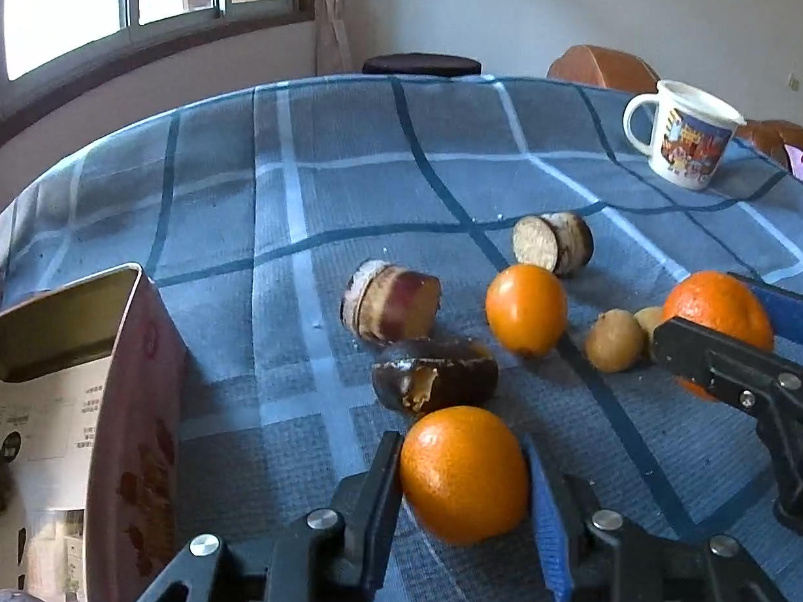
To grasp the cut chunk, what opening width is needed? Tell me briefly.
3.9 centimeters
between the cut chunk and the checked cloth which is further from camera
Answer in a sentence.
The checked cloth is the farther one.
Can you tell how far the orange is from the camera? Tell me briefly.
Close to 9.6 centimeters.
